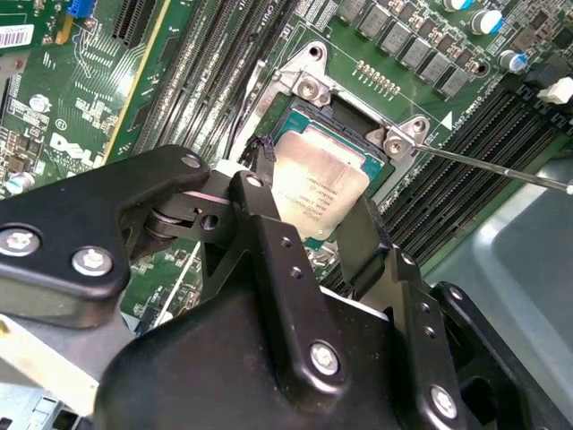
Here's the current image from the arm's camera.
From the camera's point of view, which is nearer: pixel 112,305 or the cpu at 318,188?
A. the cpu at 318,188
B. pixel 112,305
B
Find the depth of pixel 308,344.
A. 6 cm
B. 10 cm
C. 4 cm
A
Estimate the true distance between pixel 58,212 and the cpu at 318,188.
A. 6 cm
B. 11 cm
B
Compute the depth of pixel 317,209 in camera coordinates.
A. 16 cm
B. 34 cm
A
